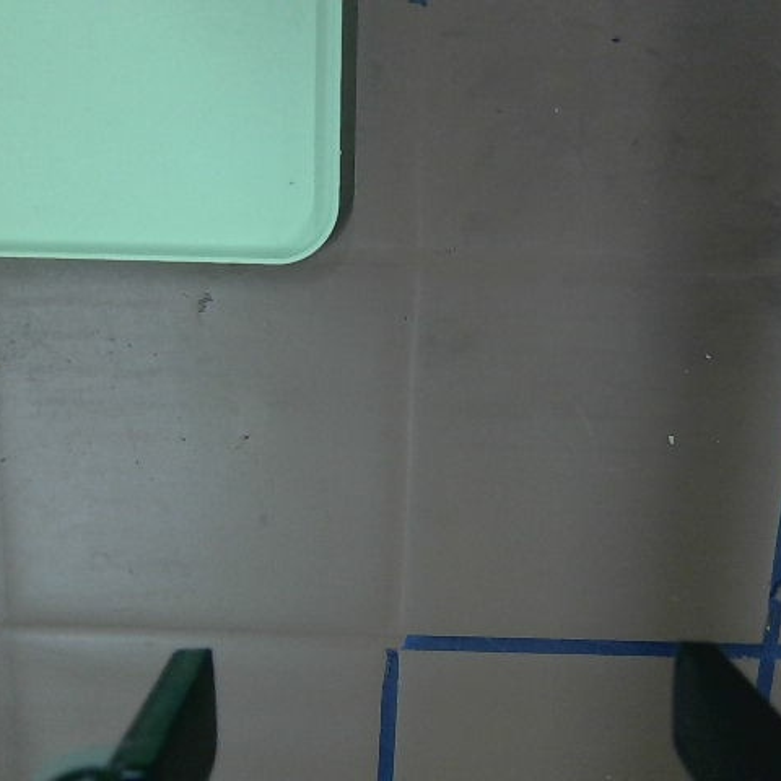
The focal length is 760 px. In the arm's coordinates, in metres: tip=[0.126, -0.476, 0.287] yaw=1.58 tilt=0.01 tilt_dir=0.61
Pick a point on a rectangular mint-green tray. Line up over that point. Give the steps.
Rectangular mint-green tray: at (34, 129)
Spot straight below the gripper: (404, 434)
Error right in the picture ≈ -0.198 m
Error up in the picture ≈ 0.177 m
Picture right, in the arm's axes = (cos(yaw), sin(yaw)) = (cos(1.58), sin(1.58)) = (-0.009, 1.000)
Picture up, in the arm's axes = (-sin(yaw), cos(yaw)) = (-1.000, -0.009)
Move = error right × picture right + error up × picture up = -0.198 × (-0.009, 1.000) + 0.177 × (-1.000, -0.009) = (-0.175, -0.200) m
Goal = tip + move = (0.126, -0.476) + (-0.175, -0.200) = (-0.049, -0.676) m
Distance to move = √((-0.175)² + (-0.200)²) = 0.266 m
Lined up to begin with (within 0.02 m)? 0.266 ≥ 0.02, so no
